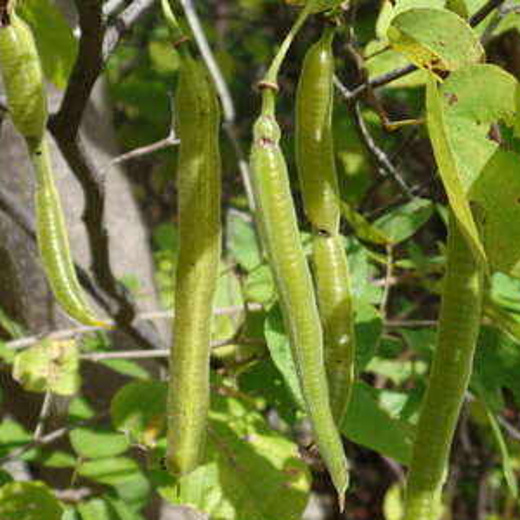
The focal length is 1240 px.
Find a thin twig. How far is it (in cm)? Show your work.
Position in the image: (139, 153)
Opposite edges: (101, 172), (175, 136)
Size in the image = sqrt((175 - 101)^2 + (172 - 136)^2) = 82 px
Actual size ≈ 2.5 cm
Depth = focal length * actual size / size in the image = 1240 * 2.5 / 82 = 37.8 cm
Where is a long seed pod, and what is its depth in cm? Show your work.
Position in the image: (195, 264)
Opposite edges: (188, 472), (201, 63)
Size in the image = sqrt((201 - 188)^2 + (472 - 63)^2) = 409 px
Actual size ≈ 9.8 cm
Depth = focal length * actual size / size in the image = 1240 * 9.8 / 409 = 29.7 cm
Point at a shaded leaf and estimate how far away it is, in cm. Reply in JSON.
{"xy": [245, 477], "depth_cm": 37.0}
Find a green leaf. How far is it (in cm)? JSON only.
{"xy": [507, 169], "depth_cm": 27.6}
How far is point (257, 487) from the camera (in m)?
0.368
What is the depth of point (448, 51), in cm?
27.5
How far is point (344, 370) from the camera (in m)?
0.314
